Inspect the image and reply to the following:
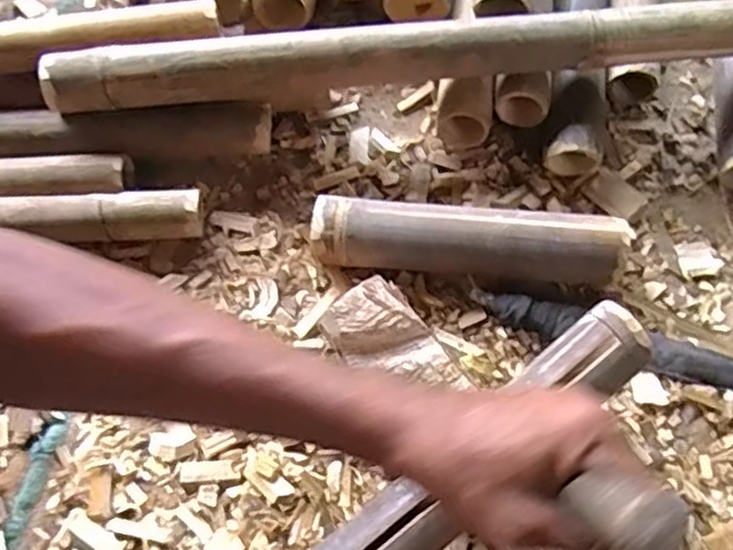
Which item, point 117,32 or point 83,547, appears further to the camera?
point 117,32

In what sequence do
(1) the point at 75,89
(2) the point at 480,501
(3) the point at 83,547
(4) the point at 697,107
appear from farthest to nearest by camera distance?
1. (4) the point at 697,107
2. (1) the point at 75,89
3. (3) the point at 83,547
4. (2) the point at 480,501

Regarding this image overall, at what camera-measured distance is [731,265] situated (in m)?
0.63

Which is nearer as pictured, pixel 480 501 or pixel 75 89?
pixel 480 501

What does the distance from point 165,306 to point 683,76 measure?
0.62 metres

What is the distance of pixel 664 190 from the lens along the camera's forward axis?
660mm

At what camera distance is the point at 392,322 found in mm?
546

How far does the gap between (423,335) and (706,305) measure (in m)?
0.27

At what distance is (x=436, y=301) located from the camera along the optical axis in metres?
0.60

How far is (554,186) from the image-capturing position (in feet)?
2.16

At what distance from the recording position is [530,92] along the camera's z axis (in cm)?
64.5

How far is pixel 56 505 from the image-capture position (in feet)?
1.78

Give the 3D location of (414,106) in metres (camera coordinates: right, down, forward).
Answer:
(0.049, -0.170, 0.694)

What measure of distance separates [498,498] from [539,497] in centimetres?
1.8

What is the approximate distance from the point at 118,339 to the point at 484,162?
1.470ft

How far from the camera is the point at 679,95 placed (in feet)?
2.30

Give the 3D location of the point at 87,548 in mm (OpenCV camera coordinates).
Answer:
(-208, 205, 534)

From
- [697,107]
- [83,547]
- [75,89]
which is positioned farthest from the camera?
[697,107]

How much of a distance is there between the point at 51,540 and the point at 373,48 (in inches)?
18.32

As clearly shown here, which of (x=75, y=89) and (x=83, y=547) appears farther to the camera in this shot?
(x=75, y=89)

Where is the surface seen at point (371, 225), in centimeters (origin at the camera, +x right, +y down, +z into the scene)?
(0.5, -4.2, 57.9)

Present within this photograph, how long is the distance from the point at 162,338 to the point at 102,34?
40.1 cm

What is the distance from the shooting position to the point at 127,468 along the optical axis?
55.5 cm
